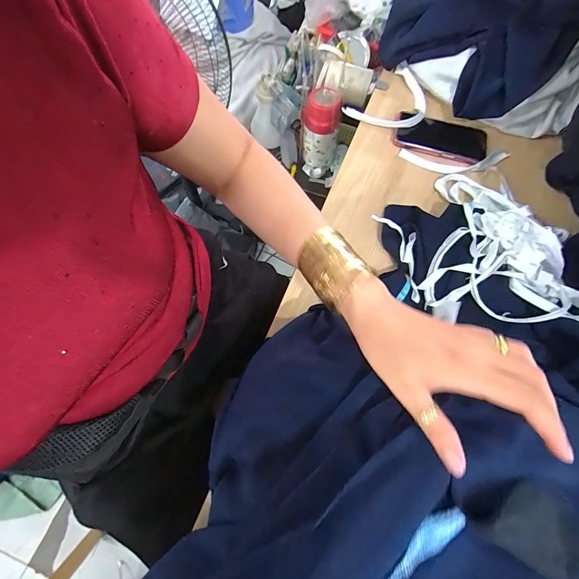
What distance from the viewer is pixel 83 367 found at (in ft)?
0.652

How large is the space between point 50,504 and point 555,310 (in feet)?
4.740

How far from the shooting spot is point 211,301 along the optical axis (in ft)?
1.380

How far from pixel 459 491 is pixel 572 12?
2.190 ft

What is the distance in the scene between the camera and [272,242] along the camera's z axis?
0.317 metres

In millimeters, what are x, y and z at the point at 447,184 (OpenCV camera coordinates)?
(265, -176, 518)

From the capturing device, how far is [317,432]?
297 millimetres

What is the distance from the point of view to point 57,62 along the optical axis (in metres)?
0.145

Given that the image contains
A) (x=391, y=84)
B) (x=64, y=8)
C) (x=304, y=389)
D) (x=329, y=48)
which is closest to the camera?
(x=64, y=8)

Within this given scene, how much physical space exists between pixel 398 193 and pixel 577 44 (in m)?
0.370

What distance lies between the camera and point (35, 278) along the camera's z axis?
0.164 meters

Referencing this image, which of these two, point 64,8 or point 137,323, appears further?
point 137,323

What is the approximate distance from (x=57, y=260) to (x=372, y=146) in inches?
20.84

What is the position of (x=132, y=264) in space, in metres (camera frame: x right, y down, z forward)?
(-0.099, -0.016, 0.196)

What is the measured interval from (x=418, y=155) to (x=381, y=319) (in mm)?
437

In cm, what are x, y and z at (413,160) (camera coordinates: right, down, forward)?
(21.6, -22.5, 53.9)

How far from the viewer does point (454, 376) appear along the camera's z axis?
0.668 feet

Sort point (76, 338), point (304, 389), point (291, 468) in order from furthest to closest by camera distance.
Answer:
point (304, 389) > point (291, 468) > point (76, 338)

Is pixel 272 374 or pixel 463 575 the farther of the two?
pixel 272 374

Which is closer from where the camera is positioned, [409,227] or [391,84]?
[409,227]

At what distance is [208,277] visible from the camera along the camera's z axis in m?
0.413

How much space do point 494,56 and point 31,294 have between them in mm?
674

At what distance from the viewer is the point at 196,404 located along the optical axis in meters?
0.439
